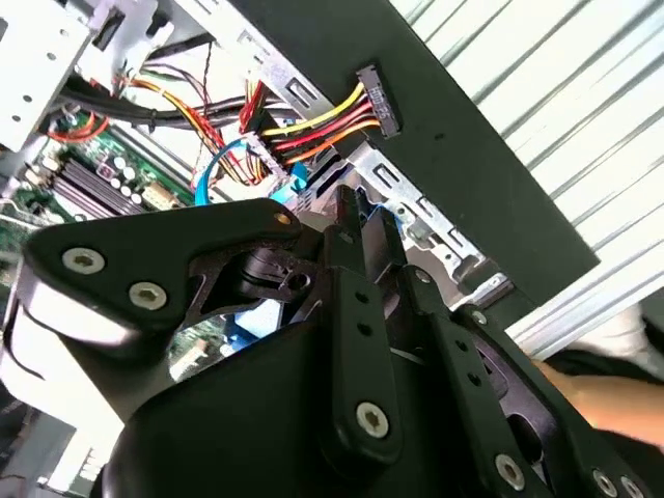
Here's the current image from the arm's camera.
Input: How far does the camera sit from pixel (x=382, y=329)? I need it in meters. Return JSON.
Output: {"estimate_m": 0.086}
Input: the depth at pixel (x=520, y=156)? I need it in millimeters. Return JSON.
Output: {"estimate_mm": 349}
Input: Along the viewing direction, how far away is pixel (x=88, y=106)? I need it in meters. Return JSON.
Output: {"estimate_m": 0.228}
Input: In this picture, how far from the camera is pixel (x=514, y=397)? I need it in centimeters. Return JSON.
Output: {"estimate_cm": 10.3}
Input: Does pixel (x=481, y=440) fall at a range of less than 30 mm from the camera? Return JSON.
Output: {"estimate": false}
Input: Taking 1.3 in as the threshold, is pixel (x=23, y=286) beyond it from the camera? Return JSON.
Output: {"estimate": true}
